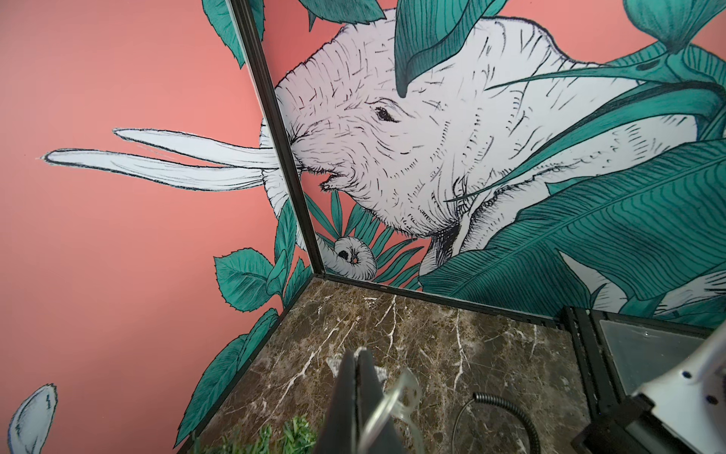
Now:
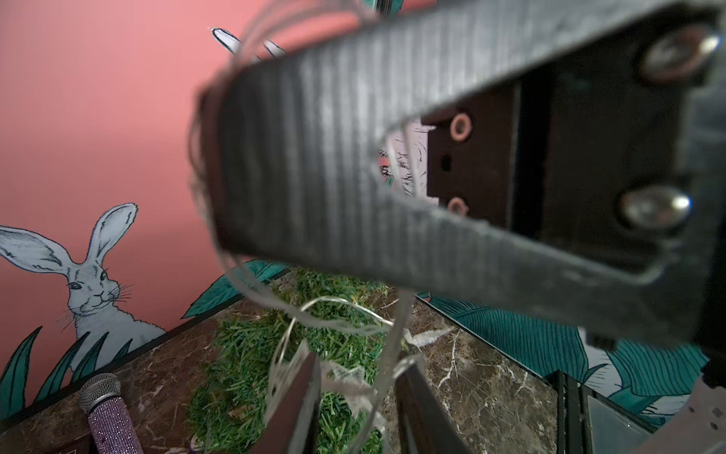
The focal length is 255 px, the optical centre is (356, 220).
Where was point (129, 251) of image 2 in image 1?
[71, 430]
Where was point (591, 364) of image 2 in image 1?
[592, 289]
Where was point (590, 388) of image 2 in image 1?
[600, 310]
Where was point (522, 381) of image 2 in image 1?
[533, 338]
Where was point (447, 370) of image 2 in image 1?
[458, 364]
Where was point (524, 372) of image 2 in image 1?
[533, 326]
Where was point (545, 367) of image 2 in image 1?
[552, 308]
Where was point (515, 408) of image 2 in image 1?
[535, 372]
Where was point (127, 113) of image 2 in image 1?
out of view
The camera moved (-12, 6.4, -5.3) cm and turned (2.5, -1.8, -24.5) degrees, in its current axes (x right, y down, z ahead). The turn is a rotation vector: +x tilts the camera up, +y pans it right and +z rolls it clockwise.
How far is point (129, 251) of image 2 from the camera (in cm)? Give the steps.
Match in image 1: (71, 430)
Lens distortion: small, but non-square pixels can throw off triangulation
Depth ≈ 45.8 cm
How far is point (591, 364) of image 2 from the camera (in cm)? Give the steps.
Match in image 1: (592, 289)
Lens distortion: small, but non-square pixels can throw off triangulation
Depth ≈ 60.7 cm
